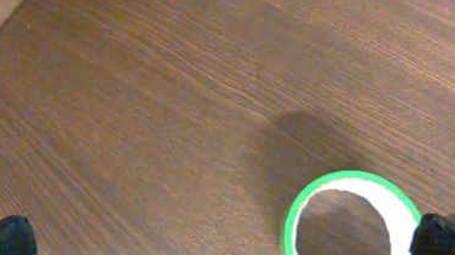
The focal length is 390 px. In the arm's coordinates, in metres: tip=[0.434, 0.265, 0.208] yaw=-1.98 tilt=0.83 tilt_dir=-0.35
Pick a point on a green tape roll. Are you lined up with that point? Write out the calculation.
Green tape roll: at (397, 241)
Spot straight below the gripper: (244, 243)
Offset right in the picture ≈ 0.112 m
Offset up in the picture ≈ 0.002 m
Picture right, in the arm's axes = (cos(yaw), sin(yaw)) = (cos(-1.98), sin(-1.98)) = (-0.398, -0.917)
Picture up, in the arm's axes = (-sin(yaw), cos(yaw)) = (0.917, -0.398)
Move = offset right × picture right + offset up × picture up = 0.112 × (-0.398, -0.917) + 0.002 × (0.917, -0.398) = (-0.043, -0.104) m
Goal = tip + move = (0.434, 0.265) + (-0.043, -0.104) = (0.391, 0.161) m
Distance to move = √((-0.043)² + (-0.104)²) = 0.113 m
Lined up (within 0.02 m)? 0.113 ≥ 0.02, so no
